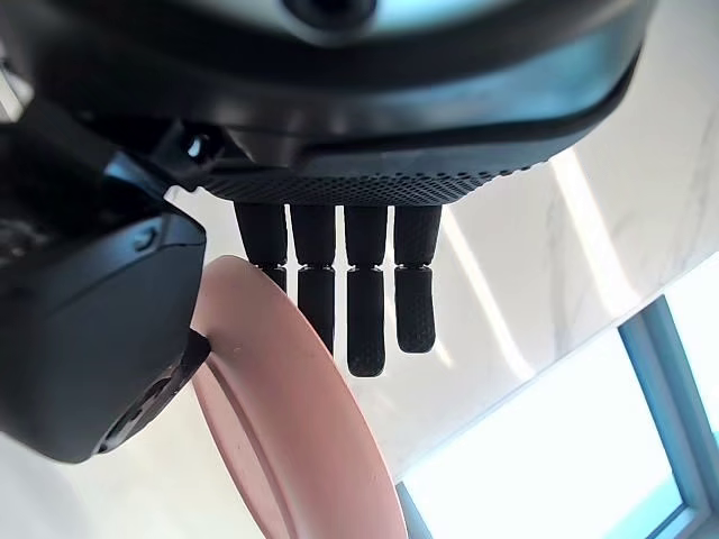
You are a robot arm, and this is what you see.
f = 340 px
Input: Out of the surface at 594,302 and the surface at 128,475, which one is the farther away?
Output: The surface at 594,302 is further.
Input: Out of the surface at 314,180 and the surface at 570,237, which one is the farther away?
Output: The surface at 570,237 is further.
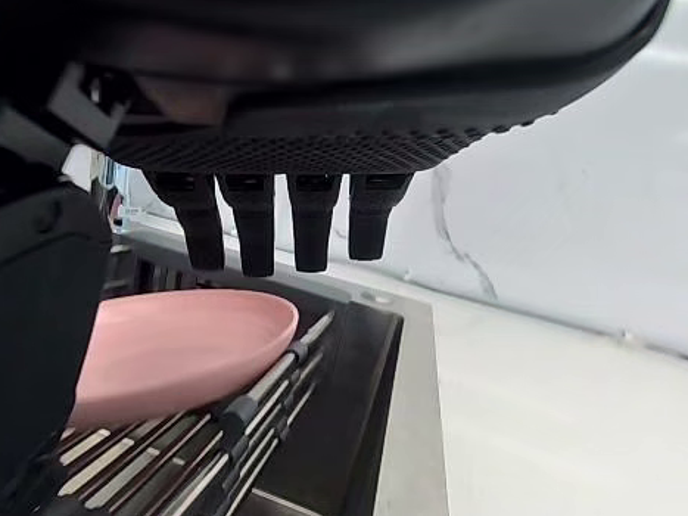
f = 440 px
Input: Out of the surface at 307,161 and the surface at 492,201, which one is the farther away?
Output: The surface at 492,201 is further.
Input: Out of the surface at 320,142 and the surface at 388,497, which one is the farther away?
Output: The surface at 388,497 is further.
